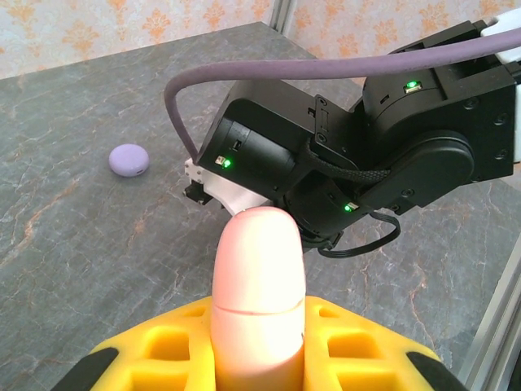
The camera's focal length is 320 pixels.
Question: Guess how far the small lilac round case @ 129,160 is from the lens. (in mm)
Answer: 410 millimetres

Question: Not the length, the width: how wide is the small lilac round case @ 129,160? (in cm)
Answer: 4.9 centimetres

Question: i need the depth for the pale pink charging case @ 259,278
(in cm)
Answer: 6.4 centimetres

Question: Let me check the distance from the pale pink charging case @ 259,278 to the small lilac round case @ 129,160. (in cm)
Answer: 38.8 centimetres

